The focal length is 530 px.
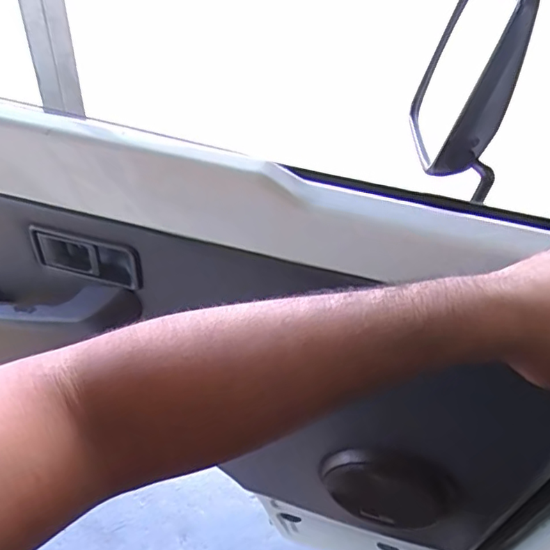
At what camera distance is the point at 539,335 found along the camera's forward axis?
0.301 m

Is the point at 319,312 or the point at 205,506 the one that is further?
the point at 205,506

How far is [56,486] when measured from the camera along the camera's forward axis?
9.06 inches

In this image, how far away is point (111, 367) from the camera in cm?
26.3

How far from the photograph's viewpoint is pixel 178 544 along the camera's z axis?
1514 millimetres

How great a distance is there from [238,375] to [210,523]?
57.56 inches

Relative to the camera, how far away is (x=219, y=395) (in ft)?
0.904

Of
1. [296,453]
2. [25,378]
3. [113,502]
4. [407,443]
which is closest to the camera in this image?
[25,378]

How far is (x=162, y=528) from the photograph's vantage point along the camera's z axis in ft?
4.962

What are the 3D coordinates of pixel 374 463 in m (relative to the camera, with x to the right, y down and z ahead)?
(0.119, 0.227, 0.649)

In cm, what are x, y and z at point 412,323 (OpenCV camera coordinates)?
(7.4, 2.6, 29.2)

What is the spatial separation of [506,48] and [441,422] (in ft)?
1.318

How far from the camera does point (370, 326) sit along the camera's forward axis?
0.291 metres

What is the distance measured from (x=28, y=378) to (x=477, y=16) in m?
0.544

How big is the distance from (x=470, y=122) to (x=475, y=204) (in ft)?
0.233

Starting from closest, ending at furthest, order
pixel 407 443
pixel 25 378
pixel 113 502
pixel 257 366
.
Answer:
pixel 25 378 < pixel 257 366 < pixel 407 443 < pixel 113 502

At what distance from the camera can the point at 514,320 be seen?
299mm

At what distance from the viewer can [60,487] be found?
233 mm

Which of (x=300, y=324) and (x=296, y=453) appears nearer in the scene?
(x=300, y=324)

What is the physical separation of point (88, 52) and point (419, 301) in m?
0.292

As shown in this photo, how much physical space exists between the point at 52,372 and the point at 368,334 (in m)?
0.164

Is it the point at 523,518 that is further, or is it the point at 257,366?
the point at 523,518

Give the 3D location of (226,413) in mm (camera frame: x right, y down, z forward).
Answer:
(-26, 74, 279)
